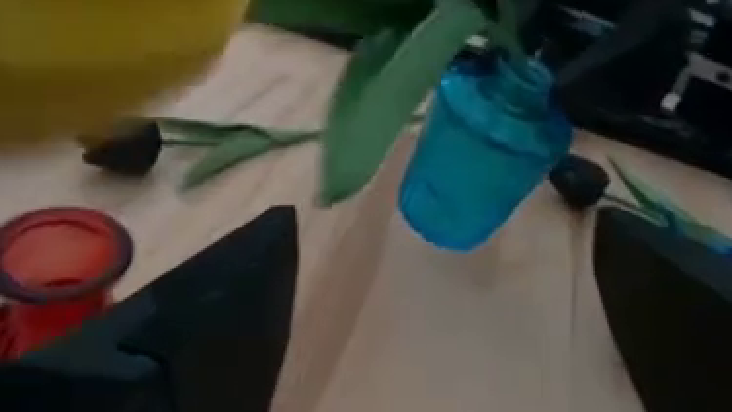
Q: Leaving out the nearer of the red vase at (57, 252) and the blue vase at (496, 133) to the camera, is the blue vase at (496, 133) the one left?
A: yes
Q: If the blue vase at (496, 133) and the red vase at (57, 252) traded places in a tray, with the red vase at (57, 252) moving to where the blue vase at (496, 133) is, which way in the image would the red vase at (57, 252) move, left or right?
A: right
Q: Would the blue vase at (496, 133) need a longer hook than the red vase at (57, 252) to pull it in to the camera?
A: yes
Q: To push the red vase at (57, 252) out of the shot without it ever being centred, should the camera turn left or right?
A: right
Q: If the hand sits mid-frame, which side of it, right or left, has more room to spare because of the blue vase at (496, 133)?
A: left
